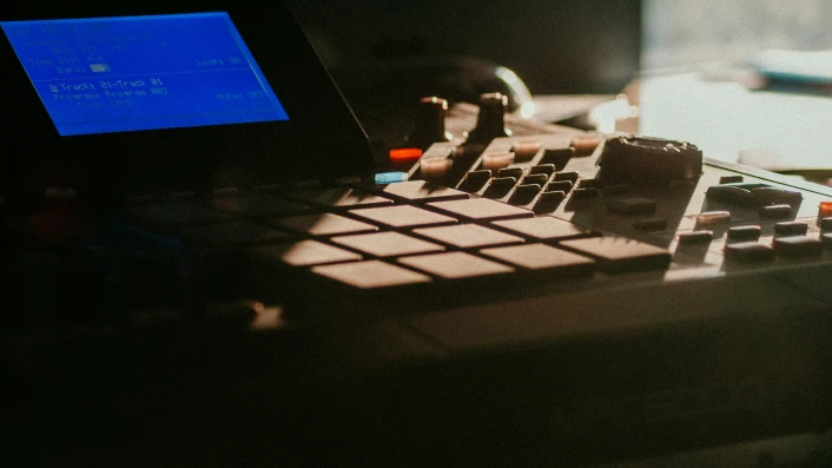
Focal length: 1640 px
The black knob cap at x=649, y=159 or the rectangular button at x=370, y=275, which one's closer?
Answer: rectangular button
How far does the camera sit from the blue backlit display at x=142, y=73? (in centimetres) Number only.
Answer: 67
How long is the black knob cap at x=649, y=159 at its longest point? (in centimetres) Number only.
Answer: 4
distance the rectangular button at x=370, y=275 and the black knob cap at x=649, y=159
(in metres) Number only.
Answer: 0.20
